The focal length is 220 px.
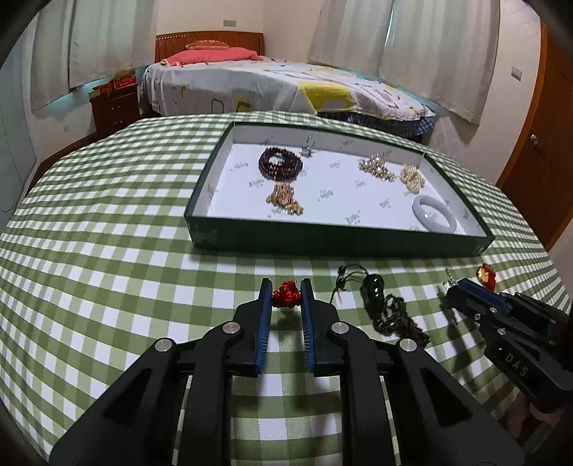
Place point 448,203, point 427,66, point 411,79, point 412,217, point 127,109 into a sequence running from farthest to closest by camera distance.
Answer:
point 127,109
point 411,79
point 427,66
point 448,203
point 412,217

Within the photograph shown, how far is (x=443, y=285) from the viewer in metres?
0.166

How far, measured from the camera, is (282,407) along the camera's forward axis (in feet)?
0.310

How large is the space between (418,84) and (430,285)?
5.642 feet

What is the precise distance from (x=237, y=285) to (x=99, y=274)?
4.79 inches

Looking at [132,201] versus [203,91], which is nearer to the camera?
[132,201]

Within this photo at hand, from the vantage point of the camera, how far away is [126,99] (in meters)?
1.246

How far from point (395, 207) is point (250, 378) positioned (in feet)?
0.751

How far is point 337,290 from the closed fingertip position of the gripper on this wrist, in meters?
0.045

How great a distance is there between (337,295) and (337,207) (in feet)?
0.327

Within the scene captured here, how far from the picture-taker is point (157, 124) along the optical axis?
347mm

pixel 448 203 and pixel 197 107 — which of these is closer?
pixel 448 203

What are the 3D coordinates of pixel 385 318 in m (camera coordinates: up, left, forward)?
(-0.061, -0.069, 0.135)

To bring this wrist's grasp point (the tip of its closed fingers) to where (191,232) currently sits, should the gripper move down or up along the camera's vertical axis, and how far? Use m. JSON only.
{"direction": "up", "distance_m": 0.034}

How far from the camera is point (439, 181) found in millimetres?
284

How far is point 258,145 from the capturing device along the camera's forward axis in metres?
0.302

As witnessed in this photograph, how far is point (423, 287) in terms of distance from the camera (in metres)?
0.163

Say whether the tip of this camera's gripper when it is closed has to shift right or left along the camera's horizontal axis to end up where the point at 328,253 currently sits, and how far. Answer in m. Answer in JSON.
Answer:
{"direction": "right", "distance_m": 0.034}

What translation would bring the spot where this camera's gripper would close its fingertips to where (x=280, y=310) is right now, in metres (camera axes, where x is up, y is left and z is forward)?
(-0.017, 0.004, 0.009)

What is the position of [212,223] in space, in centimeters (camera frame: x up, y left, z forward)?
(0.5, 5.0, 14.4)

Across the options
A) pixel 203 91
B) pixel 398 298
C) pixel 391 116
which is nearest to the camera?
pixel 398 298

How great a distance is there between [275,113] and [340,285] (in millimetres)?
430

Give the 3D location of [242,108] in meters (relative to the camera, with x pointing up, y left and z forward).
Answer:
(0.398, 0.145, 0.631)

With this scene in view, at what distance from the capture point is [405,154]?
1.054 ft

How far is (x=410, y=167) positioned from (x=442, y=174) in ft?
0.193

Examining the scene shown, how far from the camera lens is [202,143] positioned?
0.298m

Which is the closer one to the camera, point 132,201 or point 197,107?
point 132,201
